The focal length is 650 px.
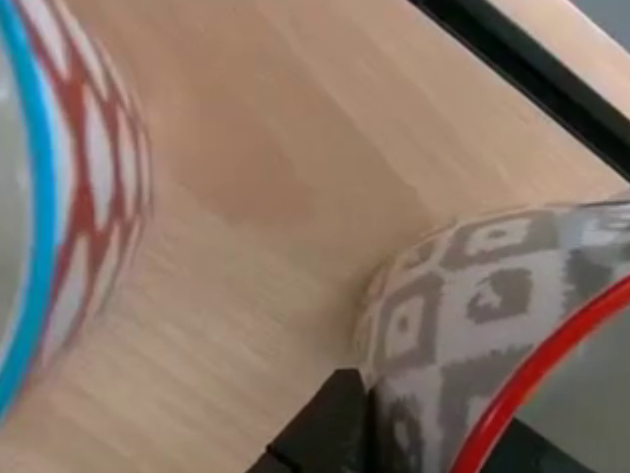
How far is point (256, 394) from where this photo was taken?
175 millimetres

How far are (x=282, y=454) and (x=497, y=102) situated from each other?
0.129m

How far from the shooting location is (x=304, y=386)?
0.576 feet

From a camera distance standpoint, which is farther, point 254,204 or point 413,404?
point 254,204

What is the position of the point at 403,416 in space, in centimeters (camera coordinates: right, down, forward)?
(1.2, 2.5, 8.8)

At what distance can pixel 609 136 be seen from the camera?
0.632 feet

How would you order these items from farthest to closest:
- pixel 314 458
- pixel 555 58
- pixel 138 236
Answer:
pixel 555 58
pixel 138 236
pixel 314 458

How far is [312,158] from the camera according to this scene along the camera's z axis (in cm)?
17.1

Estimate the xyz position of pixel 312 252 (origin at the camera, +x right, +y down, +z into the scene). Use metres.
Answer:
(-0.001, 0.004, 0.173)

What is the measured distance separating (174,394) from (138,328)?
0.020m

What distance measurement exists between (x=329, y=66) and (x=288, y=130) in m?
0.019

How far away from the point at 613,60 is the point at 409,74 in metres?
0.086

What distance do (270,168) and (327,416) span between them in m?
0.097

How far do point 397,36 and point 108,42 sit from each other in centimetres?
7.3

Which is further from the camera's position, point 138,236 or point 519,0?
point 519,0

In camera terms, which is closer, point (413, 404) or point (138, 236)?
point (413, 404)

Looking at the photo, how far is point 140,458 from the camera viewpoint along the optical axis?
0.573 ft

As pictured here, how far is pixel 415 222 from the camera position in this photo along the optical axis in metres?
0.174

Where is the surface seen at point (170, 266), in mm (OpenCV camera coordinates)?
(-38, 8, 171)

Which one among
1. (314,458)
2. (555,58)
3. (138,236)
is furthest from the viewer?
(555,58)

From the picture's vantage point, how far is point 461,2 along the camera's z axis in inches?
7.43

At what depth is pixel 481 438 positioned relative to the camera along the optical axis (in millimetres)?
71

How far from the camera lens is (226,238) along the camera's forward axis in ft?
0.562
